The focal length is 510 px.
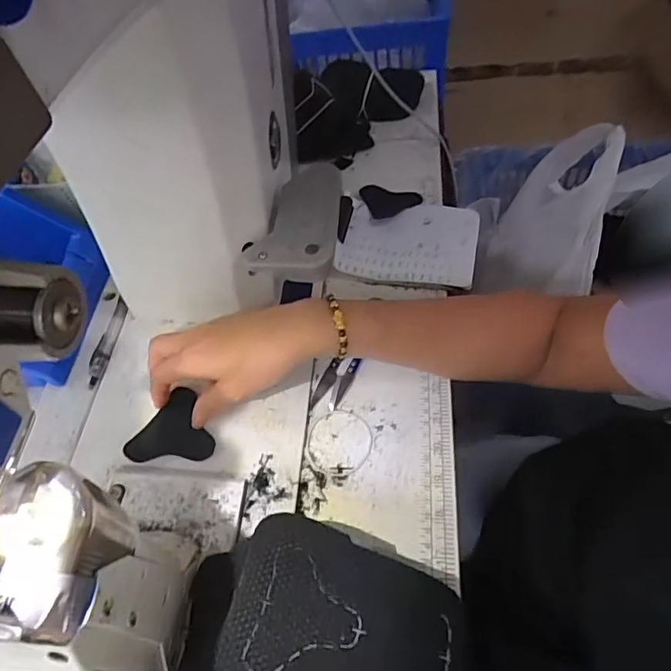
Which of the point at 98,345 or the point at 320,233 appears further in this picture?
the point at 98,345

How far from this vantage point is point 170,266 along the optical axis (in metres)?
0.42

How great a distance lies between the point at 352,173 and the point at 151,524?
407 mm

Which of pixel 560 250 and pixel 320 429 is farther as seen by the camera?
pixel 560 250

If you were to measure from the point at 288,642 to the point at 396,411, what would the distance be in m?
0.19

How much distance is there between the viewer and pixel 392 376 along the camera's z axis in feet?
1.40

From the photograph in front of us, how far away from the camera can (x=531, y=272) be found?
51.1 centimetres

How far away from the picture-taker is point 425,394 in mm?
416

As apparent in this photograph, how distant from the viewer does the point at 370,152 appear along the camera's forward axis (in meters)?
0.58

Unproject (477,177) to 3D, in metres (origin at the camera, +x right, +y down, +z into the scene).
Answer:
(0.219, -0.243, 0.784)

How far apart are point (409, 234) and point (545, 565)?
1.023 feet

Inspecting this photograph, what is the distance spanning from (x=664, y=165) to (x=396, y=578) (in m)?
0.58

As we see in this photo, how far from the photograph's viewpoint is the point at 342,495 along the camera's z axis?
38.2cm

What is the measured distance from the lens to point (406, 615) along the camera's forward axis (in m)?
0.29

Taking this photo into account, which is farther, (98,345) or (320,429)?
(98,345)

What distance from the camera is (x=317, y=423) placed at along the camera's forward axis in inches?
16.40

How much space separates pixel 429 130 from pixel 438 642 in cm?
50.4

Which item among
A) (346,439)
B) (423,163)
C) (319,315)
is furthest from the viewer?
(423,163)

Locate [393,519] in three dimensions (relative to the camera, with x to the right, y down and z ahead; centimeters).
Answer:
(4.2, 13.2, 36.6)

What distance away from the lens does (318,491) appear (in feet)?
1.27

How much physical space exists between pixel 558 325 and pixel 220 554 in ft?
0.98

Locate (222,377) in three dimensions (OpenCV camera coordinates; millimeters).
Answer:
(-79, 30, 358)

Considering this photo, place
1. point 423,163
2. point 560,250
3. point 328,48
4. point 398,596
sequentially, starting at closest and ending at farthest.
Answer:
point 398,596, point 560,250, point 423,163, point 328,48
